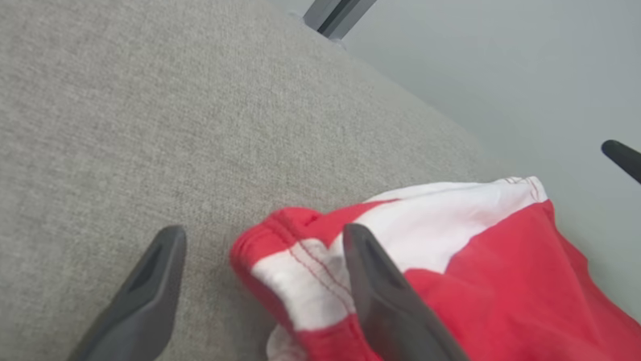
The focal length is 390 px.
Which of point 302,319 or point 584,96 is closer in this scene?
point 302,319

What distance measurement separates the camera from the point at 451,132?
0.35 metres

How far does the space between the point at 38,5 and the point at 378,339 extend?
0.535ft

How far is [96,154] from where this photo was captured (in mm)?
119

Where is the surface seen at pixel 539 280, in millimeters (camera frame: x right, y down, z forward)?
(118, 54, 225)

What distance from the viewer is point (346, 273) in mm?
105

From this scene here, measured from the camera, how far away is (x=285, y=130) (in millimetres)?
188

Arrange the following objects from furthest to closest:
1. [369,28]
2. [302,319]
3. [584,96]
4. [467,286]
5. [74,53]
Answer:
[584,96], [369,28], [467,286], [74,53], [302,319]

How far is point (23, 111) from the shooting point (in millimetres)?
112

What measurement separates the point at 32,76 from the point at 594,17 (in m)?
0.69

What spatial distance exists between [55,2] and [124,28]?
2.6 centimetres

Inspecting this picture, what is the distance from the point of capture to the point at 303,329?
94mm

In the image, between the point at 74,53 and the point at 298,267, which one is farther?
the point at 74,53

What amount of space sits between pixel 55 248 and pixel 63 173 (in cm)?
2.4

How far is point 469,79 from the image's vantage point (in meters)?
0.67

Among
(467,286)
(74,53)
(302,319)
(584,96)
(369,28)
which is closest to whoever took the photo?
(302,319)

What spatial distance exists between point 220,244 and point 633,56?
73.7cm

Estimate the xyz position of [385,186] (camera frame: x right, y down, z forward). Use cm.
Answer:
(3.3, 0.3, 21.4)

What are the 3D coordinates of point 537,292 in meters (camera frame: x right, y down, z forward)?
(0.112, 0.058, 0.215)

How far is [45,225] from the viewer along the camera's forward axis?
98mm

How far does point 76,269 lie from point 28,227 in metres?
0.02

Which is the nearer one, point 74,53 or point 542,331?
point 74,53

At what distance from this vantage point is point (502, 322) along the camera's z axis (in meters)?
0.18
